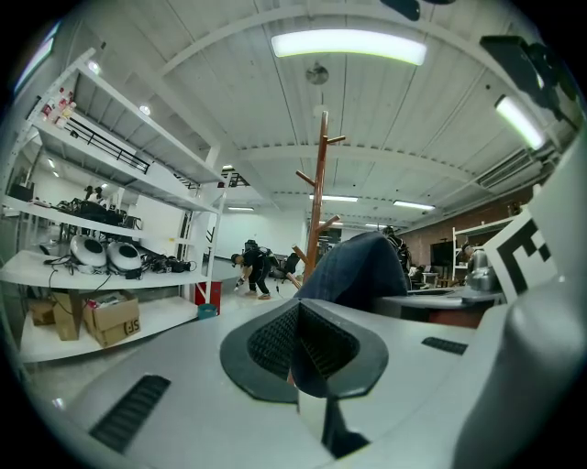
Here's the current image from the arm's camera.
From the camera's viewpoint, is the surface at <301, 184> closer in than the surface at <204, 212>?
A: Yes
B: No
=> B: No
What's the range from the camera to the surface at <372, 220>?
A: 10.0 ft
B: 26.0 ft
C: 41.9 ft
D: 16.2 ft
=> D: 16.2 ft
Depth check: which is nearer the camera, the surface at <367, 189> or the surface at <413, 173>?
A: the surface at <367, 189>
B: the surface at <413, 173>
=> B: the surface at <413, 173>
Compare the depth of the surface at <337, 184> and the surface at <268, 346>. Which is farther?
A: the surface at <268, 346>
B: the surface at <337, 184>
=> B: the surface at <337, 184>
